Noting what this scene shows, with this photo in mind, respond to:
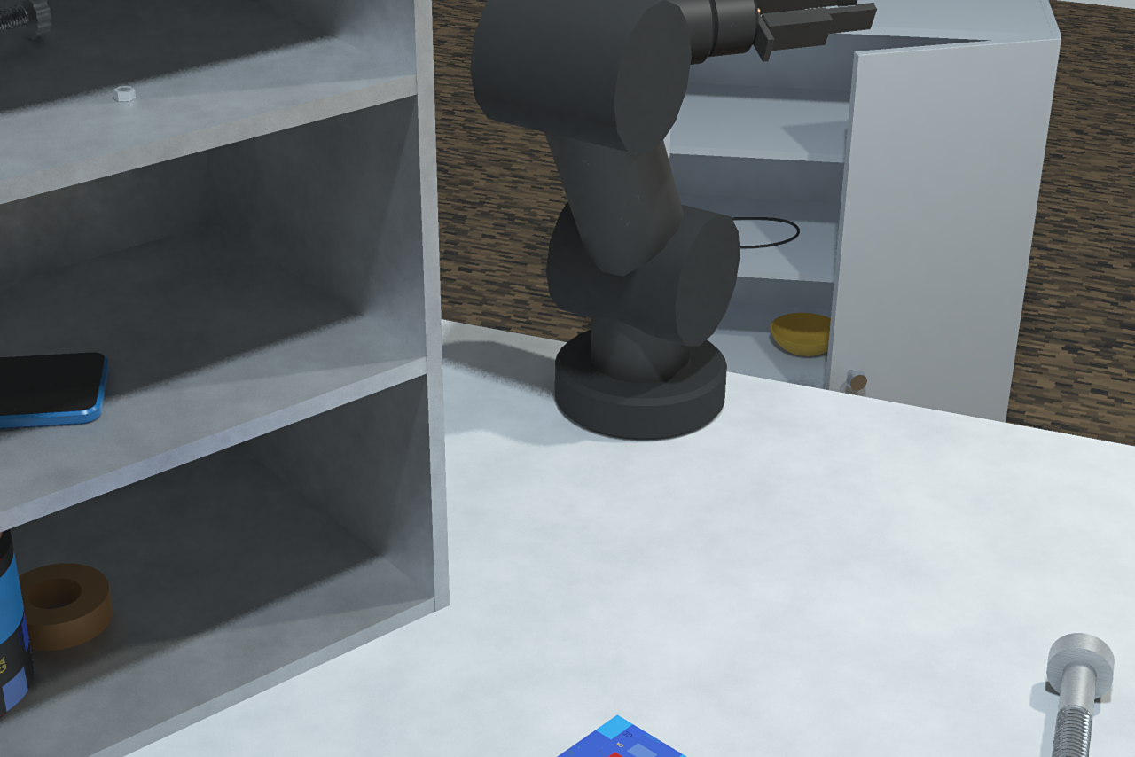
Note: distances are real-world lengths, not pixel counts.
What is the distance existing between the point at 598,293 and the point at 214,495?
30.8 centimetres

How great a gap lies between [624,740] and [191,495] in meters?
0.391

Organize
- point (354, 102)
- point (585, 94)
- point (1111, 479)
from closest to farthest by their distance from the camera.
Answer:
point (354, 102) < point (585, 94) < point (1111, 479)

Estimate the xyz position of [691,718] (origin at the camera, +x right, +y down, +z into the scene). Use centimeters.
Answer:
(7.2, 19.9, 104.9)

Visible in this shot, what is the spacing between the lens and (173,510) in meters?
1.218

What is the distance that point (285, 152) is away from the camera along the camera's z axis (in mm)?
1106

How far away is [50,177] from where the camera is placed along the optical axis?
2.786ft

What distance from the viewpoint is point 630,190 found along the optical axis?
3.977 ft

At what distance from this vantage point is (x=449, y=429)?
4.387 feet

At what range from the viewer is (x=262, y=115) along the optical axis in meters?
0.912

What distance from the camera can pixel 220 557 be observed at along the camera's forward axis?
117.0cm

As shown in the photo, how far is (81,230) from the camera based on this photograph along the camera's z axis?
1.151 metres

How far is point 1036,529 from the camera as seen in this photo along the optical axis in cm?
122.5

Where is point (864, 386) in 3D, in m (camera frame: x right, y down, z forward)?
(0.400, 0.011, 2.410)

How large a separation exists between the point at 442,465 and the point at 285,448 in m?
0.186

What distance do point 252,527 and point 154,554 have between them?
0.067 metres

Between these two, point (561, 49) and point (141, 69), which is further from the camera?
point (561, 49)

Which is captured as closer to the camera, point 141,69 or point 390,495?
point 141,69

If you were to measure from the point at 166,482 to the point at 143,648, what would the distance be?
0.189m

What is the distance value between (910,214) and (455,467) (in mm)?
1168

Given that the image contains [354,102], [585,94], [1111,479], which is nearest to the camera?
[354,102]

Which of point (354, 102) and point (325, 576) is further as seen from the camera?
point (325, 576)

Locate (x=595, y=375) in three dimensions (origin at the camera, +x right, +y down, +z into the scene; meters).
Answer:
(0.021, -0.002, 1.339)
